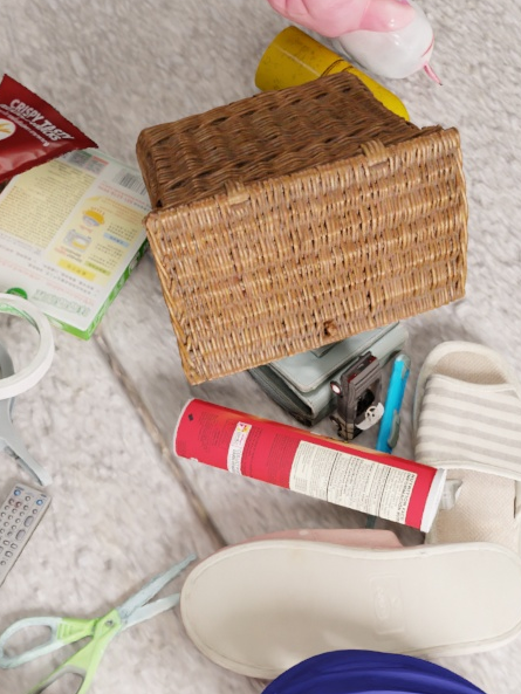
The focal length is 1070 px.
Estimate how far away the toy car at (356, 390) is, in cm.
89.0
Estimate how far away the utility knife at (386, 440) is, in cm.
91.7
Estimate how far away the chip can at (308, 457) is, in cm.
85.7
